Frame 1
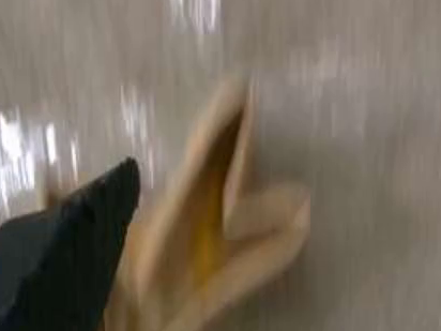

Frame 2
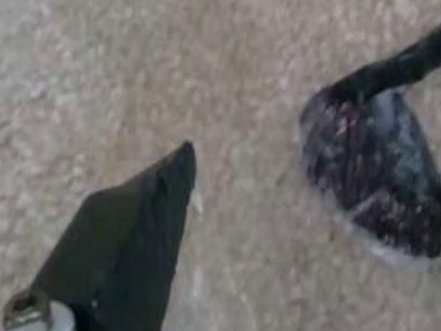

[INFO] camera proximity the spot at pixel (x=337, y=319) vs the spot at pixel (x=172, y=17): The spot at pixel (x=337, y=319).
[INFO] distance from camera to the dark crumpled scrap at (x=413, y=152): 12cm.
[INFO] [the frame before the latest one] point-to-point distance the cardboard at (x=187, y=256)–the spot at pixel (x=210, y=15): 14cm.
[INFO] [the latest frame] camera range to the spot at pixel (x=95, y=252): 9cm.
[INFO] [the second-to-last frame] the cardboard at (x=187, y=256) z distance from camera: 27cm.
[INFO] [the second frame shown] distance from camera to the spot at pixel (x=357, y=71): 13cm.
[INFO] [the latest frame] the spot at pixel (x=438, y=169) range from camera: 12cm.
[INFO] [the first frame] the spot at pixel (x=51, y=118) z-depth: 37cm.
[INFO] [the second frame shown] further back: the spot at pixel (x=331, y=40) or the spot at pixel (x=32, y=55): The spot at pixel (x=32, y=55).
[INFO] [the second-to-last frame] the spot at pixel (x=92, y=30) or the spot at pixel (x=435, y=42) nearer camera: The spot at pixel (x=435, y=42).
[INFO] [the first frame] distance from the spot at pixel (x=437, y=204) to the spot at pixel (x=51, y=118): 25cm.
